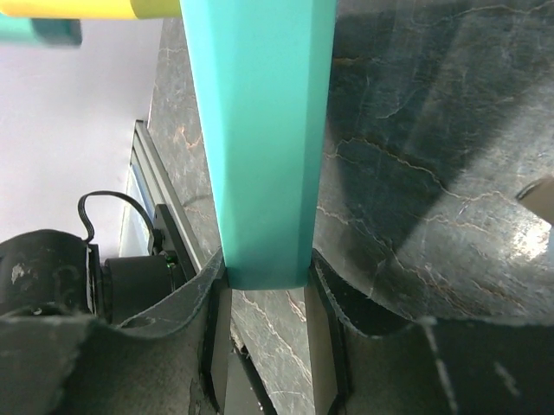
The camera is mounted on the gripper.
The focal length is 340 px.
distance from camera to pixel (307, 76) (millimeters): 81
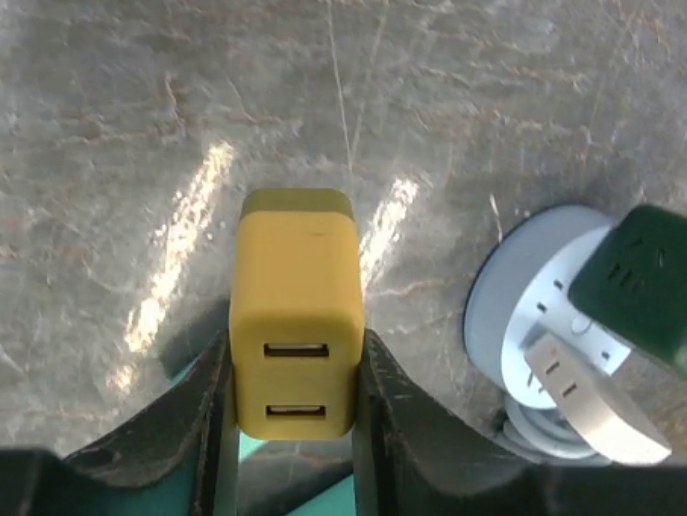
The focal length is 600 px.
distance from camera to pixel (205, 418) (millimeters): 87
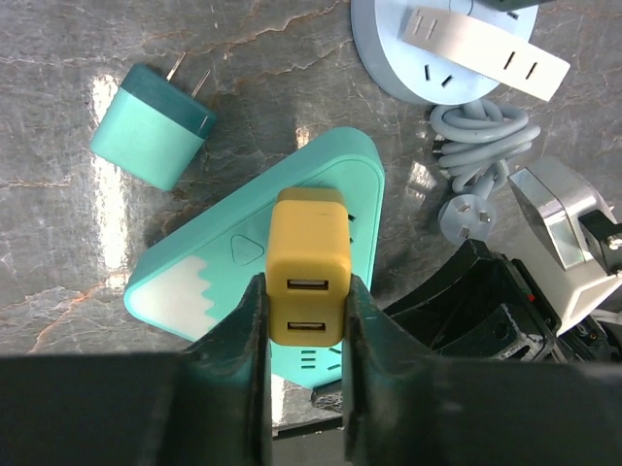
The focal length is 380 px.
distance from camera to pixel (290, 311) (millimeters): 121
